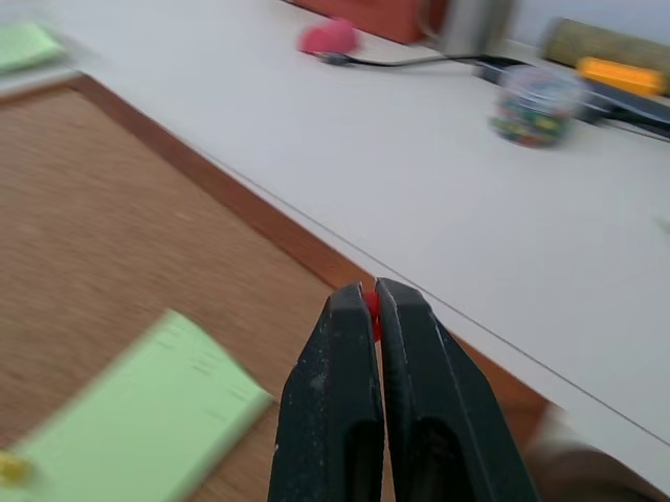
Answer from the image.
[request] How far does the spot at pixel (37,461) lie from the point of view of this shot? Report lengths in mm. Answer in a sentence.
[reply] The camera's distance to the spot at pixel (37,461) comes out to 132 mm.
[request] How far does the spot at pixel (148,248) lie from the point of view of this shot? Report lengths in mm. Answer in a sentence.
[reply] The camera's distance to the spot at pixel (148,248) comes out to 199 mm.
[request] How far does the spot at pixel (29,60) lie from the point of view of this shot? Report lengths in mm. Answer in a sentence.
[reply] The camera's distance to the spot at pixel (29,60) comes out to 331 mm.
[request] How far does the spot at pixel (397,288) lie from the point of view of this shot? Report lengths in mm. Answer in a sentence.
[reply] The camera's distance to the spot at pixel (397,288) comes out to 90 mm.
